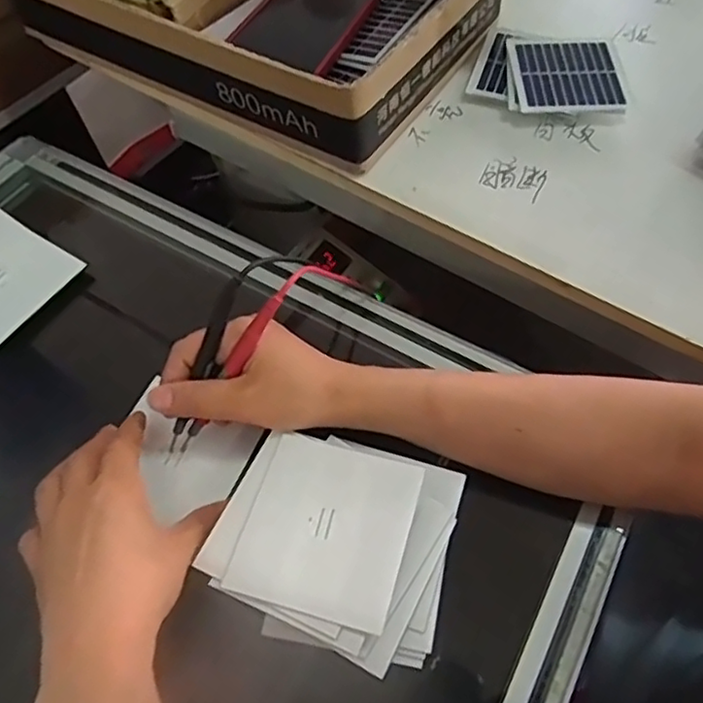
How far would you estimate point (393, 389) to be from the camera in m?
0.375

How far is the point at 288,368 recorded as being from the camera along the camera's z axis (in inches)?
15.06

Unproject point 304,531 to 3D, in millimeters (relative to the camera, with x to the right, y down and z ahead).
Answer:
(-24, 97, 361)

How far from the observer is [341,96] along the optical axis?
401mm

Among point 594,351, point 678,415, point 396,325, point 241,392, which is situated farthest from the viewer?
point 594,351

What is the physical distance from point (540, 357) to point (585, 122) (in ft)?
0.696

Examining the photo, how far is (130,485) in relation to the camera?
0.366 metres

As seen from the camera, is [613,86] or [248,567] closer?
[248,567]

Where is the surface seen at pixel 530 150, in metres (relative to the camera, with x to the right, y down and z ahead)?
(0.136, -0.152, 0.462)

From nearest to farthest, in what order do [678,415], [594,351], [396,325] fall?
[678,415] → [396,325] → [594,351]

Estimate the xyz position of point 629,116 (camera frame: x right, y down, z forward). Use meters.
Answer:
(0.212, -0.179, 0.458)

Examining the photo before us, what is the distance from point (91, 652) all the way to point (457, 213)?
1.059 feet

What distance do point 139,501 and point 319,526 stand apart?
3.85 inches

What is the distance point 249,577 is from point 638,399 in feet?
0.761

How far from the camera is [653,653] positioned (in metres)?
0.499

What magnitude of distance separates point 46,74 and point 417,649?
1.887ft

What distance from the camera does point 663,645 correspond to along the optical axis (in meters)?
0.498

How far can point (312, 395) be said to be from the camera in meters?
0.384

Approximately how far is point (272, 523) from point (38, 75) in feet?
1.585

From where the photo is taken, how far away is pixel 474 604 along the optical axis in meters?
0.729

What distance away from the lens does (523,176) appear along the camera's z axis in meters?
0.451

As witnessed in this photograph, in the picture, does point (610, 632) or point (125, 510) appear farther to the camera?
point (610, 632)
